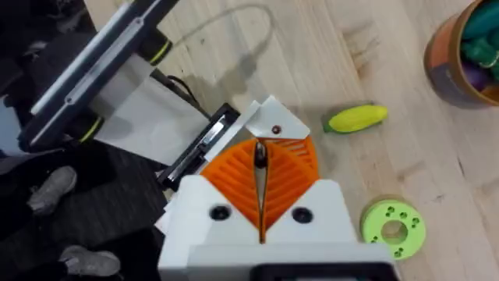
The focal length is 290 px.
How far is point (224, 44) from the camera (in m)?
0.450
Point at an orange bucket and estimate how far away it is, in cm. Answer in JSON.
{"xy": [468, 54], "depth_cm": 34.2}
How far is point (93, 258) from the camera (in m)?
1.540
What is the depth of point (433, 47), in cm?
37.9
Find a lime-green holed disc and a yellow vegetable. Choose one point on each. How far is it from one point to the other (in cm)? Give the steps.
Lime-green holed disc: pixel (393, 229), depth ≈ 44.0 cm
Yellow vegetable: pixel (356, 118), depth ≈ 40.5 cm
Offset across the image ≈ 18.3 cm
Depth offset = 44.0 - 40.5 = 3.5 cm
Total distance = √(offset across the image² + depth offset²) = √(18.3² + 3.5²) = 18.6 cm
